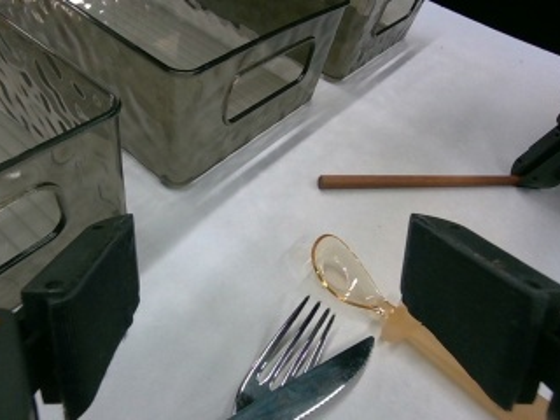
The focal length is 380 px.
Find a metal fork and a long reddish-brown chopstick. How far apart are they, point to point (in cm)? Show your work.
Metal fork: pixel (277, 366), depth ≈ 16.6 cm
Long reddish-brown chopstick: pixel (331, 181), depth ≈ 23.9 cm
Gap in the image plane ≈ 9.6 cm
Depth gap = 23.9 - 16.6 = 7.3 cm
Total distance = sqrt(gap in the image plane^2 + depth gap^2) = sqrt(9.6^2 + 7.3^2) = 12.1 cm
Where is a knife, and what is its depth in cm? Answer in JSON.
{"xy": [298, 398], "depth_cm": 15.5}
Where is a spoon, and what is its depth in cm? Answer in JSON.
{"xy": [343, 275], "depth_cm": 20.2}
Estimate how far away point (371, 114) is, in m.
0.301
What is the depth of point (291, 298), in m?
0.189
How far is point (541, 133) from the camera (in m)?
0.325
